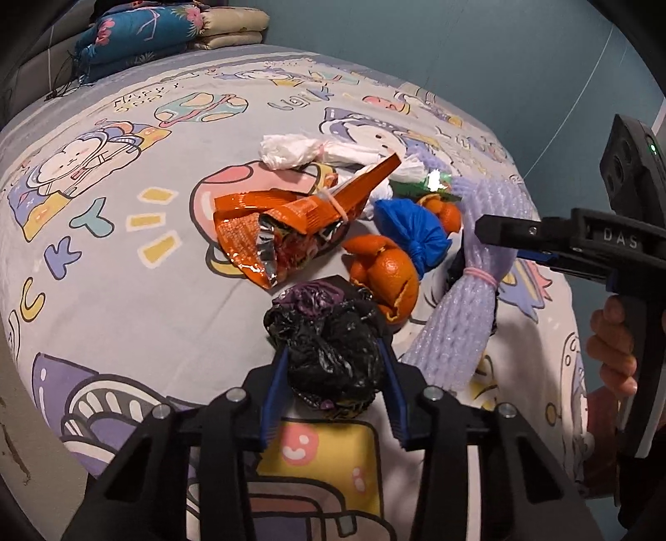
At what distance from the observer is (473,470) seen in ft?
0.407

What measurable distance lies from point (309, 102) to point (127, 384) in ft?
1.783

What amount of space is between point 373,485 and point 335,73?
1.093m

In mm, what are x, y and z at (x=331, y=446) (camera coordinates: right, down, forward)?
(-1, 90, 121)

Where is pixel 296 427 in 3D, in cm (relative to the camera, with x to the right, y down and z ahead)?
(-2.0, 7.9, 12.3)

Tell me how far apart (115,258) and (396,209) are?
244 millimetres

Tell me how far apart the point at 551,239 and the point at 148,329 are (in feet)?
0.782

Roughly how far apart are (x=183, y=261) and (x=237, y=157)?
0.160 m

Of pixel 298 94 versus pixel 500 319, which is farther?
pixel 298 94

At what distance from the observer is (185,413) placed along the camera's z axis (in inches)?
2.76

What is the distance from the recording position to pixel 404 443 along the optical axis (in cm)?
6.5

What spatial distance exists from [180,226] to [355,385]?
7.14 inches

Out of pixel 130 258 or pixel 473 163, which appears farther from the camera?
pixel 473 163

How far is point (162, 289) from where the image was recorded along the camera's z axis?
14.5cm

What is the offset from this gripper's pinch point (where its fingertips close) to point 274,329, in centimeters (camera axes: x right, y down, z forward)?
(-3.2, -1.0, 0.3)

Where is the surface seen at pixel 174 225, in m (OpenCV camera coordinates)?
(-0.131, -0.048, 0.179)

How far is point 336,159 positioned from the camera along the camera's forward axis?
0.944 feet

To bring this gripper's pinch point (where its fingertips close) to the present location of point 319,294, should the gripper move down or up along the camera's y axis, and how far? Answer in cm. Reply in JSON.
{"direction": "up", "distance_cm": 2.9}

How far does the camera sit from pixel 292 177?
258mm

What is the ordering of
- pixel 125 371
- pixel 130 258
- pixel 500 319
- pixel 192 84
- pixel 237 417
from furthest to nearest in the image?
1. pixel 192 84
2. pixel 500 319
3. pixel 130 258
4. pixel 125 371
5. pixel 237 417

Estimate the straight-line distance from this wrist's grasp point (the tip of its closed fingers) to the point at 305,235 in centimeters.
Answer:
6.8

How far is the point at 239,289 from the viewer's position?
0.165m

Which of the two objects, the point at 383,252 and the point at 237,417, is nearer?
the point at 237,417

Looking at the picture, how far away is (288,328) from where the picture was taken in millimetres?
129

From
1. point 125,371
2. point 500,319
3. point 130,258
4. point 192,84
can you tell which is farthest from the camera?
point 192,84

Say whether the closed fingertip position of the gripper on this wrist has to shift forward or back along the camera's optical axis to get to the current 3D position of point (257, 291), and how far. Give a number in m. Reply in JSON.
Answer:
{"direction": "forward", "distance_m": 0.038}

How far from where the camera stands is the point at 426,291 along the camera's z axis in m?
0.208
